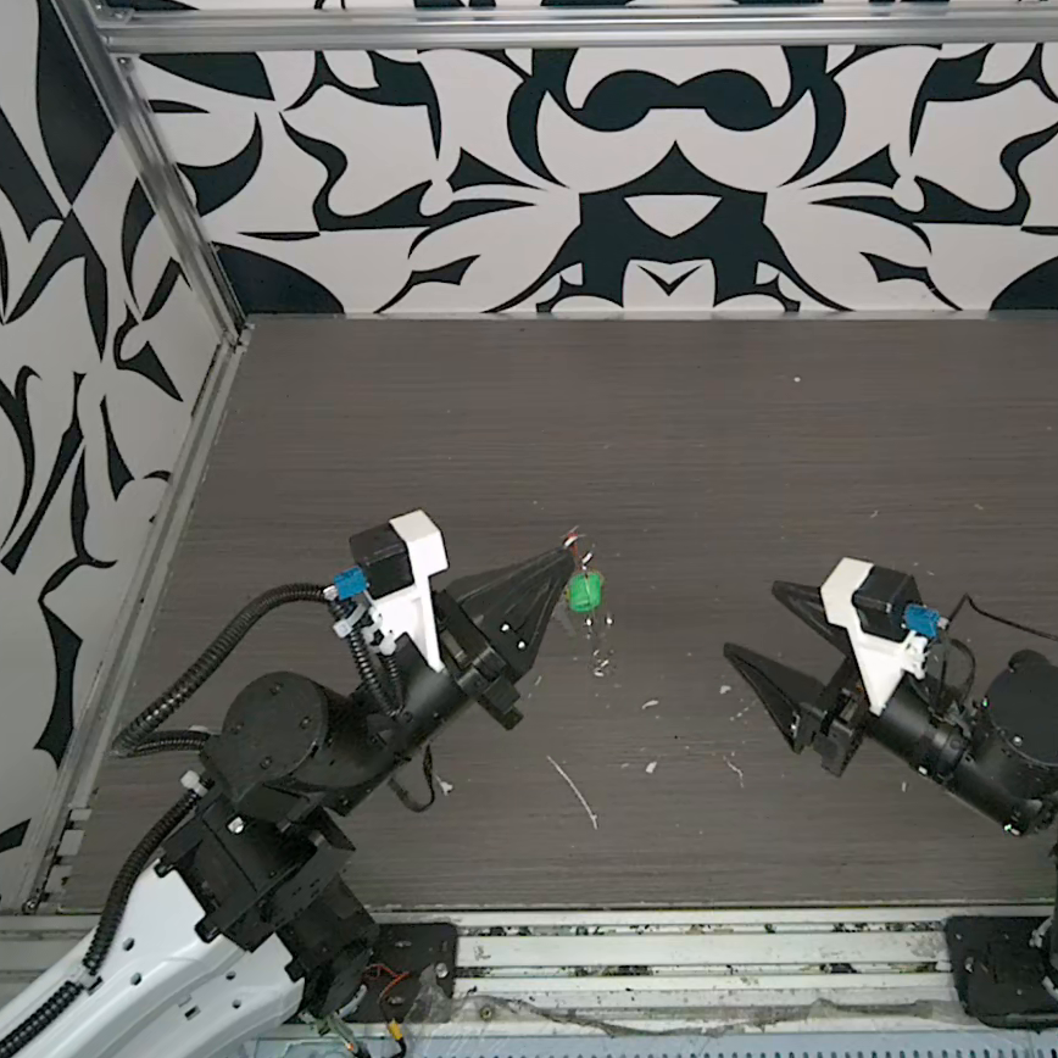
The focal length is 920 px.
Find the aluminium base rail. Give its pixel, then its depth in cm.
(705, 976), 75.8 cm
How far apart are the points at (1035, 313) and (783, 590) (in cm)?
81.7
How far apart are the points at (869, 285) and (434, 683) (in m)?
0.882
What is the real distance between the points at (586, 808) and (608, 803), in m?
0.020
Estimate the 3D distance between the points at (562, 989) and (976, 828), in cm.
38.5
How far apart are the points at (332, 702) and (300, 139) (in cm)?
77.7
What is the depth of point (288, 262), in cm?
121.6
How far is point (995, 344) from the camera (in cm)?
124.3
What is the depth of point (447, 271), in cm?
120.4
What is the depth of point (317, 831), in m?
0.532
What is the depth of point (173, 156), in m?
1.083
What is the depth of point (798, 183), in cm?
111.9
